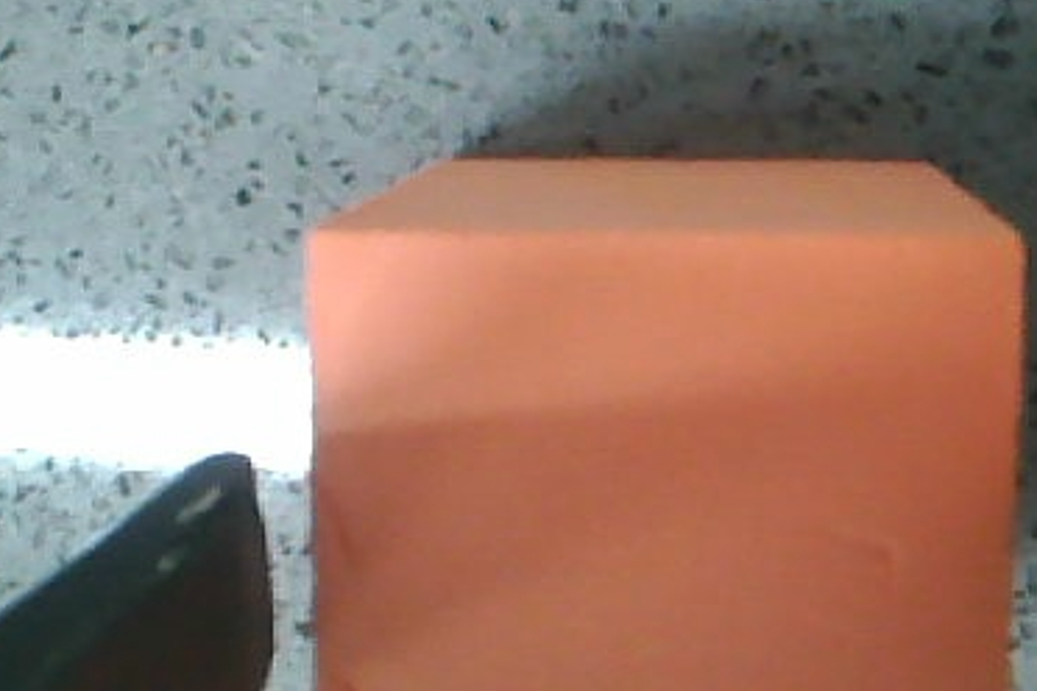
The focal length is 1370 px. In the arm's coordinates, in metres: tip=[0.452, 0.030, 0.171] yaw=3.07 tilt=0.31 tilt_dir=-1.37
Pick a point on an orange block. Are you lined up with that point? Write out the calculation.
Orange block: at (664, 424)
Spot straight below the gripper: (701, 543)
Gap right in the image ≈ -0.003 m
Gap up in the image ≈ 0.010 m
Image right, in the arm's axes = (cos(yaw), sin(yaw)) = (cos(3.07), sin(3.07)) = (-0.997, 0.072)
Image up, in the arm's axes = (-sin(yaw), cos(yaw)) = (-0.072, -0.997)
Move = gap right × image right + gap up × image up = -0.003 × (-0.997, 0.072) + 0.010 × (-0.072, -0.997) = (0.002, -0.010) m
Target = tip + move = (0.452, 0.030) + (0.002, -0.010) = (0.454, 0.020) m
Distance to move = √(0.002² + (-0.010)²) = 0.010 m
Lined up (within 0.02 m)? 0.010 < 0.02, so yes
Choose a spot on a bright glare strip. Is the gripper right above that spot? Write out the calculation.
Bright glare strip: at (20, 391)
Spot straight below the gripper: (701, 543)
Gap right in the image ≈ -0.093 m
Gap up in the image ≈ 0.000 m
Image right, in the arm's axes = (cos(yaw), sin(yaw)) = (cos(3.07), sin(3.07)) = (-0.997, 0.072)
Image up, in the arm's axes = (-sin(yaw), cos(yaw)) = (-0.072, -0.997)
Move = gap right × image right + gap up × image up = -0.093 × (-0.997, 0.072) + 0.000 × (-0.072, -0.997) = (0.093, -0.007) m
Target = tip + move = (0.452, 0.030) + (0.093, -0.007) = (0.545, 0.023) m
Distance to move = √(0.093² + (-0.007)²) = 0.093 m
Lined up (within 0.02 m)? 0.093 ≥ 0.02, so no
